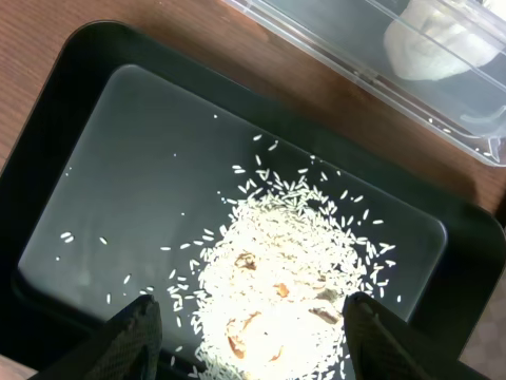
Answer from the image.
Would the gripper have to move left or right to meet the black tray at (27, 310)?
left
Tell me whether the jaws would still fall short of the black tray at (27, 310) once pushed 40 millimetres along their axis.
Yes
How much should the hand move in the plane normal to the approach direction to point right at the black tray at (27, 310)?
Left: 139 millimetres and down: 89 millimetres
